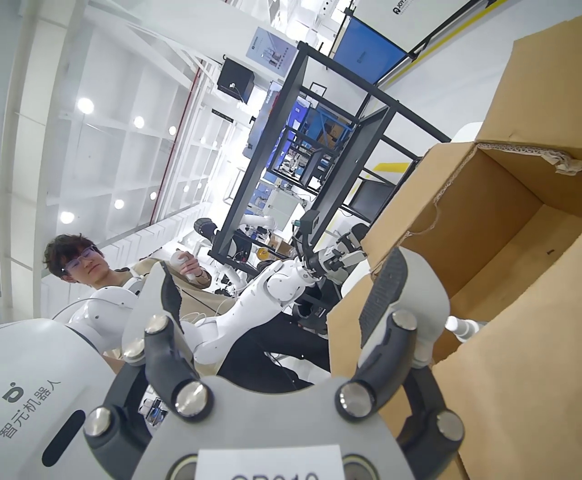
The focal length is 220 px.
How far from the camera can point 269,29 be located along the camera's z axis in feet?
10.712

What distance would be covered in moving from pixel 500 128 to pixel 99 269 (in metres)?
1.291

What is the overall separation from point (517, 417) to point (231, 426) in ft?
0.634

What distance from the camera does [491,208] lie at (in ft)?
1.015

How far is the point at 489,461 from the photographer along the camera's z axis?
130 mm

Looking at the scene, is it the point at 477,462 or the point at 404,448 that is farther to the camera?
the point at 477,462

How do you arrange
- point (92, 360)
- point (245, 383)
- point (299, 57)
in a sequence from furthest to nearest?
point (245, 383) → point (299, 57) → point (92, 360)

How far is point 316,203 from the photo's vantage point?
1.086 meters

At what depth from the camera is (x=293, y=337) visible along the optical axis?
101.4 centimetres

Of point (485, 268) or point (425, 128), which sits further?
point (425, 128)

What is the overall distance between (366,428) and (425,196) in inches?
13.83

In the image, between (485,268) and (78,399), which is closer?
(78,399)

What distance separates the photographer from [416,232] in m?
0.337

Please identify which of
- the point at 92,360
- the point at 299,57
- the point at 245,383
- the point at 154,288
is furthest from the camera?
the point at 245,383

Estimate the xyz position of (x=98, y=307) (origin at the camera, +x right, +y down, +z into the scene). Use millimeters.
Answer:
(-384, 138, 426)

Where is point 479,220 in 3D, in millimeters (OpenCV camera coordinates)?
(283, -27, 319)

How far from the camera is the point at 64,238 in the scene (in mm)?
872

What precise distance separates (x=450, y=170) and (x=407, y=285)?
12.11 inches

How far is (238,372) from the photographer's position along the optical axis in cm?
85.4

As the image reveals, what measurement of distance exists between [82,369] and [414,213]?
54.5cm

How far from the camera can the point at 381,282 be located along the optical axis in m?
0.093

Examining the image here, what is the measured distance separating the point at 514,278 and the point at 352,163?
635 mm

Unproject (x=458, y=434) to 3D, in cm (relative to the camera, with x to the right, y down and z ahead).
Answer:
(4.9, 5.7, 6.0)
